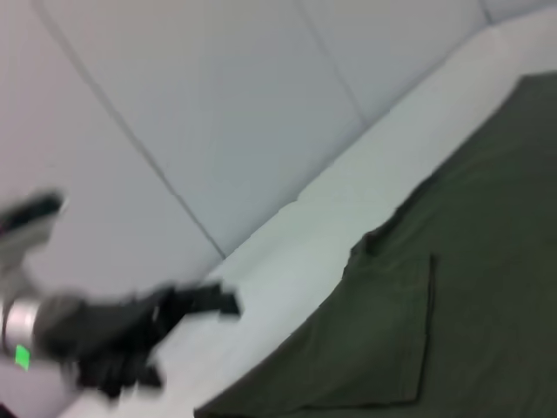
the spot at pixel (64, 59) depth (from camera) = 0.791 m.
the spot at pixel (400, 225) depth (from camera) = 0.644 m.
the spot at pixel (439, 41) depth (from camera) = 1.129 m.
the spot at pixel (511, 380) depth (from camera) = 0.367 m.
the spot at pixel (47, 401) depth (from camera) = 0.821 m.
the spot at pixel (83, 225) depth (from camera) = 0.824 m.
